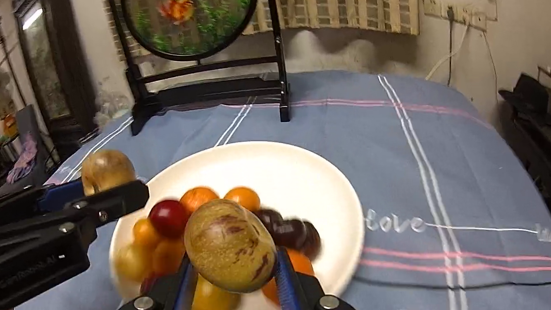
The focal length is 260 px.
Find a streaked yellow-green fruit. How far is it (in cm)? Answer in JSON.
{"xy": [230, 245], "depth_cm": 9.4}
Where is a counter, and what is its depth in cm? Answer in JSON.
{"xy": [427, 177], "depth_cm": 25.2}
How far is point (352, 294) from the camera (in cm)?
18.5
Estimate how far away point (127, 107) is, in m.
1.411
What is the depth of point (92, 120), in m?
1.413
